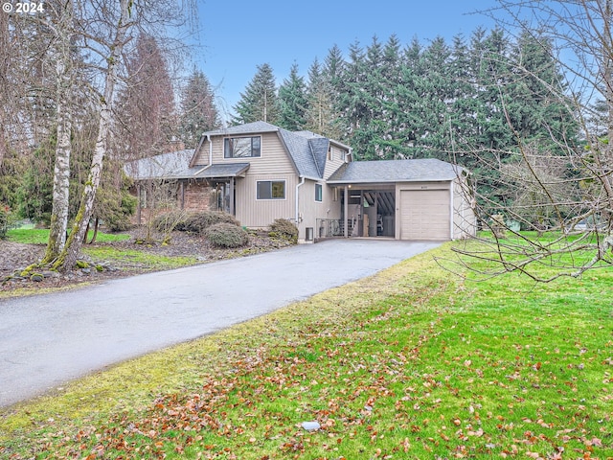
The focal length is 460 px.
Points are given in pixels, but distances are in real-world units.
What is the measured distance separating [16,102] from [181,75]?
17.4 feet

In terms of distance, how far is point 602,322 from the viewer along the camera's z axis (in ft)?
20.5

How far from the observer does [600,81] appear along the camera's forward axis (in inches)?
121

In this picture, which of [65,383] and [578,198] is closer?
[65,383]

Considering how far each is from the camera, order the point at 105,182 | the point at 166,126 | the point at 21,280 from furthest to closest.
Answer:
the point at 105,182 → the point at 166,126 → the point at 21,280

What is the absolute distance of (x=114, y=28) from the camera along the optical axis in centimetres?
985

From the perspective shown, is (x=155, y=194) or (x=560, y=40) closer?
(x=560, y=40)

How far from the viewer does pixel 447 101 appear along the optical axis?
38.3 metres

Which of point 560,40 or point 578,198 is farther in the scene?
point 578,198

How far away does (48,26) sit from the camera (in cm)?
801

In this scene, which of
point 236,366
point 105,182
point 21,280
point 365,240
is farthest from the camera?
point 365,240

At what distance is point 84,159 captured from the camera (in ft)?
47.9

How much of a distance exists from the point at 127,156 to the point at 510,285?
10593mm

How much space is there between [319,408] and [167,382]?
1.57 meters

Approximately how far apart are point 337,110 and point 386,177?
21.0 m

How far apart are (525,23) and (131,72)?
927 centimetres

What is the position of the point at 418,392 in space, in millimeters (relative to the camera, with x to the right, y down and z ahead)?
(1022, 1487, 4199)

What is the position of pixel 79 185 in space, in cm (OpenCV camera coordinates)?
(-715, -140, 1442)

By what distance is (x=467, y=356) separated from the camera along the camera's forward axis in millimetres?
5062

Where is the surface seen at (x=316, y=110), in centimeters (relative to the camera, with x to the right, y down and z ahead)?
(90, -1064, 4094)

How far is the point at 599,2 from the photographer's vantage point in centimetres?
272

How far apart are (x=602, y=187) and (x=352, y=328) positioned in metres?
4.14

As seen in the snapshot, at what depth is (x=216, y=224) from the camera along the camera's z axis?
1736 centimetres
